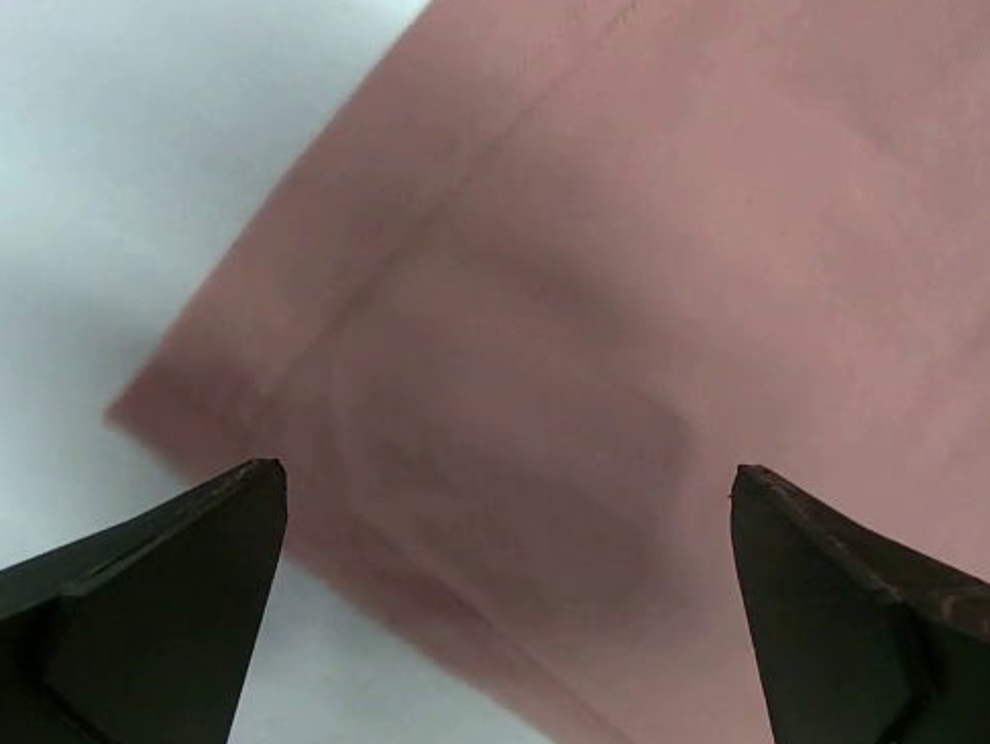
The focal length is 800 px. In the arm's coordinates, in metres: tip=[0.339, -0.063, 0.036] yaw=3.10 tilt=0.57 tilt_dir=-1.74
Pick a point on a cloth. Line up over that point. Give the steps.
Cloth: at (803, 184)
Spot straight below the gripper: (499, 434)
Error right in the image ≈ 0.060 m
Error up in the image ≈ 0.053 m
Image right, in the arm's axes = (cos(yaw), sin(yaw)) = (cos(3.10), sin(3.10)) = (-0.999, 0.042)
Image up, in the arm's axes = (-sin(yaw), cos(yaw)) = (-0.042, -0.999)
Move = error right × image right + error up × image up = 0.060 × (-0.999, 0.042) + 0.053 × (-0.042, -0.999) = (-0.062, -0.050) m
New position = tip + move = (0.339, -0.063) + (-0.062, -0.050) = (0.277, -0.113) m
Distance to move = √((-0.062)² + (-0.050)²) = 0.080 m
Lined up before the move (within 0.02 m)? 0.080 ≥ 0.02, so no
